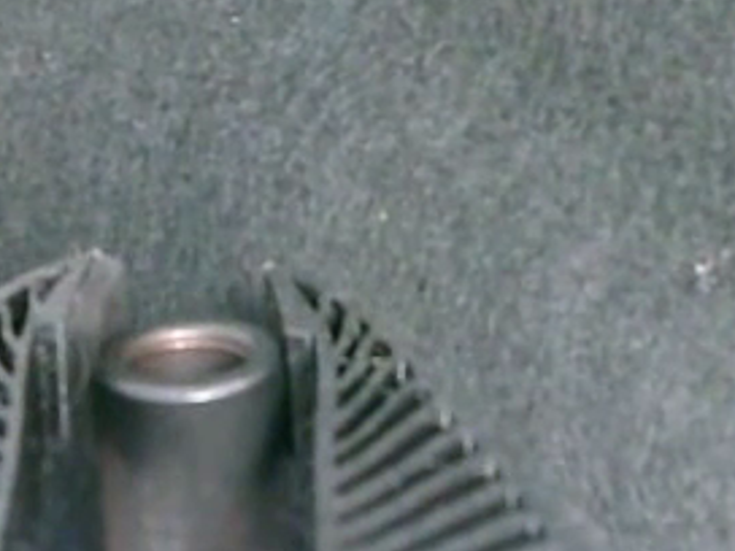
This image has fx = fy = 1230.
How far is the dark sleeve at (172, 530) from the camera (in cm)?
12.3
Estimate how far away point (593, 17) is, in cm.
14.0
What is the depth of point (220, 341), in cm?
12.3
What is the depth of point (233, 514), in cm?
11.7
